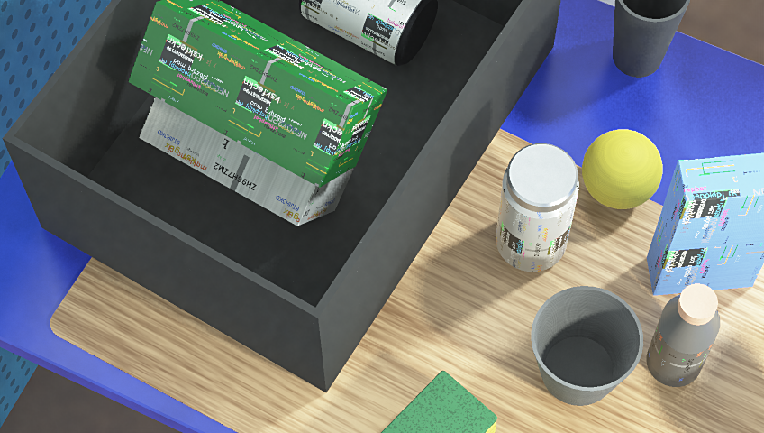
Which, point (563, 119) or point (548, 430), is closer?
point (548, 430)

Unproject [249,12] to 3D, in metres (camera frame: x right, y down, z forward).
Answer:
(-0.126, -0.193, 1.625)

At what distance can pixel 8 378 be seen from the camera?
6.871 ft

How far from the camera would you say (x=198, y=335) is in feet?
4.882

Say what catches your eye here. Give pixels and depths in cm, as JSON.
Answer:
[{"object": "box", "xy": [258, 87], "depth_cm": 139.0}, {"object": "ball", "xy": [622, 169], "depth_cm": 147.9}]

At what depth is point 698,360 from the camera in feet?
4.633

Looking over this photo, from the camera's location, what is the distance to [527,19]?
145.3 cm

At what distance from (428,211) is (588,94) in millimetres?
219

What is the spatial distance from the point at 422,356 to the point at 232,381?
16.4 centimetres

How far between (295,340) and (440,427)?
0.140 m

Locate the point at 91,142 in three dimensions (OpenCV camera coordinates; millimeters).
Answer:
(-257, -66, 1522)

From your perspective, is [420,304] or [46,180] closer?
[46,180]

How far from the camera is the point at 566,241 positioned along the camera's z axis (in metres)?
1.485

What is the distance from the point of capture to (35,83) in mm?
1822

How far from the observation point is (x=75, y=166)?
151.6 cm

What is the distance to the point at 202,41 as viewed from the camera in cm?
139.8

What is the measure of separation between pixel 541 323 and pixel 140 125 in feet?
1.379

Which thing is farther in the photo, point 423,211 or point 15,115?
point 15,115
